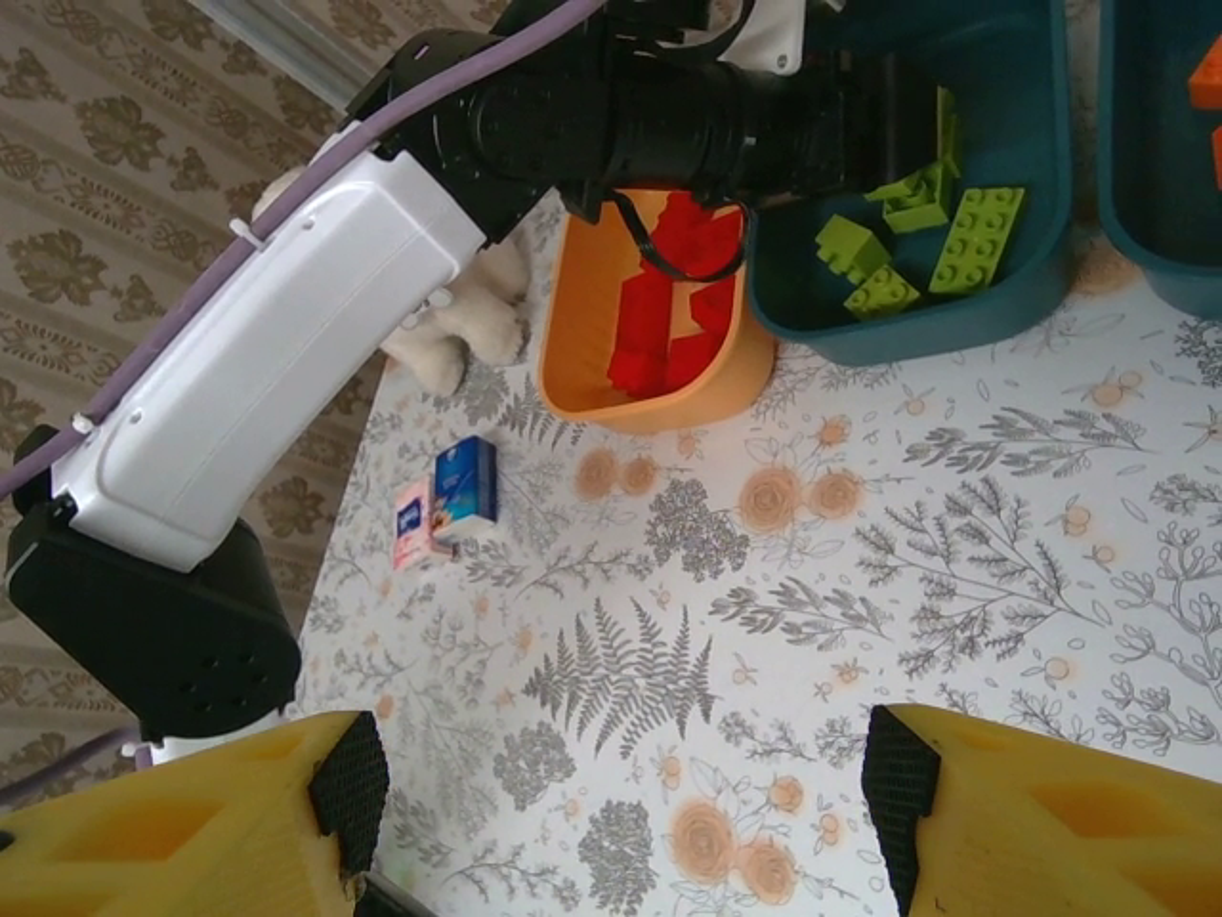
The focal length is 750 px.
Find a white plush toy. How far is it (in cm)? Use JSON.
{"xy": [478, 319], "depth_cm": 63.8}
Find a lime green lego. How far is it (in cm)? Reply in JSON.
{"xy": [986, 218], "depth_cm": 39.7}
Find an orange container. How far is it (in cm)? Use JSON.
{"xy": [600, 256], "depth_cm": 56.5}
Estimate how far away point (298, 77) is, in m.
0.793
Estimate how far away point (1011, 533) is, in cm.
35.4
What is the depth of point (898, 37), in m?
0.466
